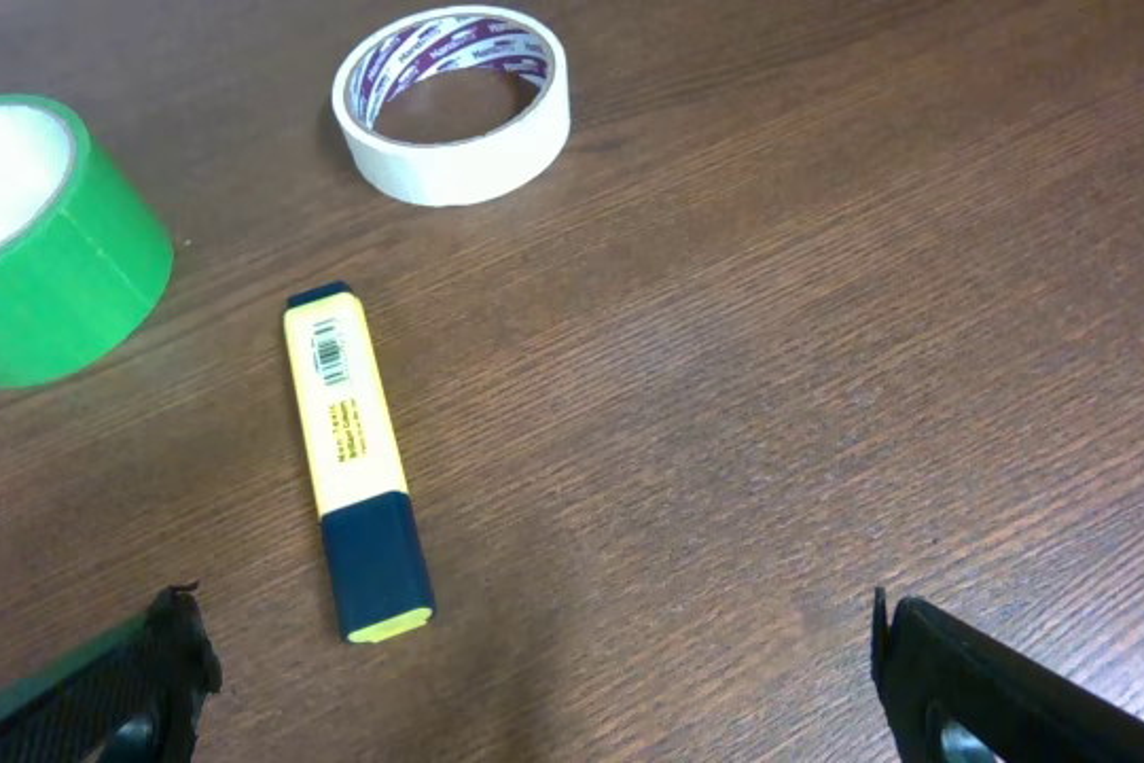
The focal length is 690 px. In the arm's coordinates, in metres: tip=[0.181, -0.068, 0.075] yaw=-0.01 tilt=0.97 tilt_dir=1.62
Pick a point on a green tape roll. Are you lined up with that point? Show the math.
Green tape roll: pixel (24, 244)
Going straight down, the gripper lands at: (578, 702)
Error right in the image ≈ -0.157 m
Error up in the image ≈ 0.115 m
Image right, in the arm's axes = (cos(yaw), sin(yaw)) = (cos(-0.01), sin(-0.01)) = (1.000, -0.010)
Image up, in the arm's axes = (-sin(yaw), cos(yaw)) = (0.010, 1.000)
Move = error right * image right + error up * image up = -0.157 * (1.000, -0.010) + 0.115 * (0.010, 1.000) = (-0.156, 0.117) m
Target = tip + move = (0.181, -0.068) + (-0.156, 0.117) = (0.025, 0.049) m
Distance to move = sqrt((-0.156)^2 + 0.117^2) = 0.195 m
Lined up (within 0.02 m)? 0.195 >= 0.02, so no
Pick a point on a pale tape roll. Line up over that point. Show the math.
Pale tape roll: pixel (456, 39)
Going straight down, the gripper lands at: (578, 702)
Error right in the image ≈ -0.047 m
Error up in the image ≈ 0.253 m
Image right, in the arm's axes = (cos(yaw), sin(yaw)) = (cos(-0.01), sin(-0.01)) = (1.000, -0.010)
Image up, in the arm's axes = (-sin(yaw), cos(yaw)) = (0.010, 1.000)
Move = error right * image right + error up * image up = -0.047 * (1.000, -0.010) + 0.253 * (0.010, 1.000) = (-0.044, 0.253) m
Target = tip + move = (0.181, -0.068) + (-0.044, 0.253) = (0.137, 0.185) m
Distance to move = sqrt((-0.044)^2 + 0.253^2) = 0.257 m
Lined up before the move (within 0.02 m)? 0.257 >= 0.02, so no
